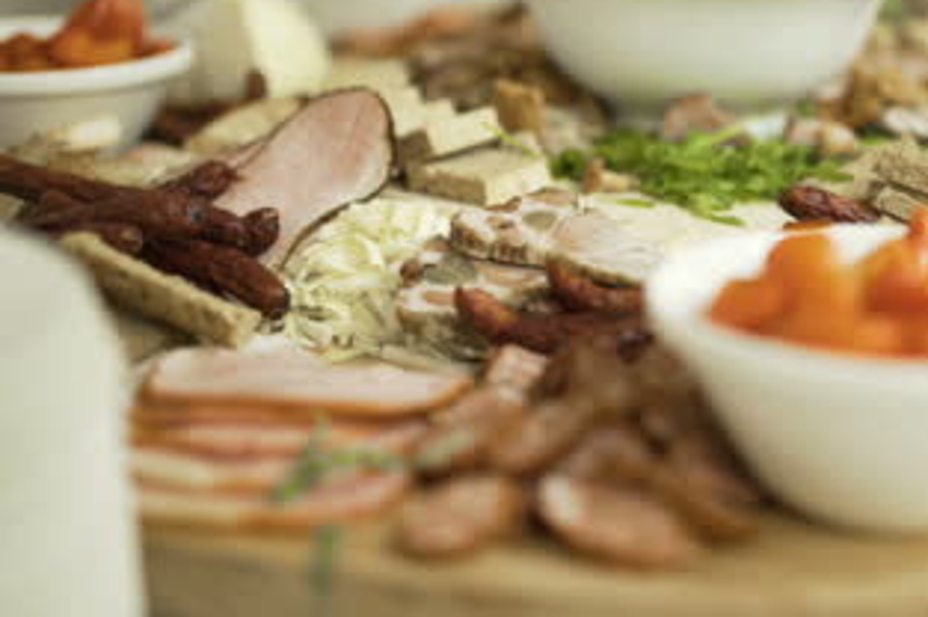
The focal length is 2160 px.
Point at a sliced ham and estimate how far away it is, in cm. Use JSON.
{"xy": [297, 381], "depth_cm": 63.2}
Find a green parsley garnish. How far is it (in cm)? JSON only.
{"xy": [704, 167], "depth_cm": 80.1}
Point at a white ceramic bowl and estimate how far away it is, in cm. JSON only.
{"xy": [890, 404], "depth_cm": 56.3}
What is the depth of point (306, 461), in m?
0.601
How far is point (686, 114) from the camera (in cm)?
85.3
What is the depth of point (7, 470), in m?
0.539
